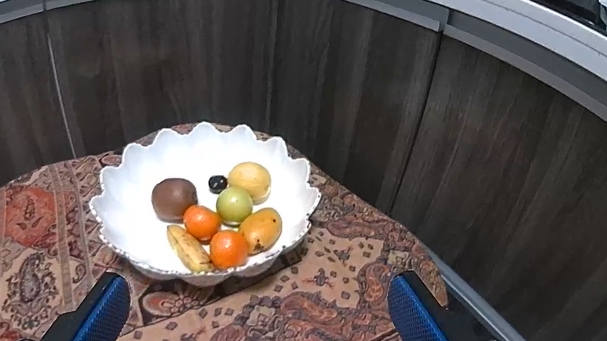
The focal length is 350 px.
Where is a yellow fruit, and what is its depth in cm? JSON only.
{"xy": [249, 181], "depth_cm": 47.0}
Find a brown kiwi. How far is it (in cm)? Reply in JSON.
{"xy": [173, 198], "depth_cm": 44.2}
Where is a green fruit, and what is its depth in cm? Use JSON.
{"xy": [234, 206], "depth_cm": 44.2}
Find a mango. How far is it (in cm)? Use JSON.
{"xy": [260, 230], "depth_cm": 40.9}
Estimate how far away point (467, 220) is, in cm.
42.5
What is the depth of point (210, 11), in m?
0.61
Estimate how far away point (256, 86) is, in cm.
76.6
